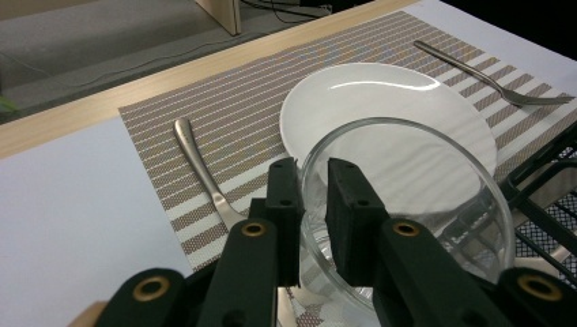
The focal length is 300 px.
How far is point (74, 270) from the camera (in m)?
0.21
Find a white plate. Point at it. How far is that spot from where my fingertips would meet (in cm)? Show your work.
Where the fingertips would meet: pixel (312, 183), depth ≈ 11.4 cm
White plate: pixel (349, 91), depth ≈ 32.9 cm
Ahead = object depth - fingertip depth = 32.9 - 11.4 = 21.5 cm
Right of the fingertips ≈ 5.9 cm
Down from the fingertips ≈ -8.8 cm
Straight-line distance = sqrt(ahead^2 + right^2 + down^2) = sqrt(21.5^2 + 5.9^2 + (-8.8)^2) = 24.0 cm
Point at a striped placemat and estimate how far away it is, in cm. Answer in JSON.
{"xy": [229, 104], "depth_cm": 32.6}
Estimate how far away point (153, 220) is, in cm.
23.7
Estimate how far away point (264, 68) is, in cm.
36.8
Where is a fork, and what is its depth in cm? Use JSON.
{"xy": [520, 100], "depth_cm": 33.0}
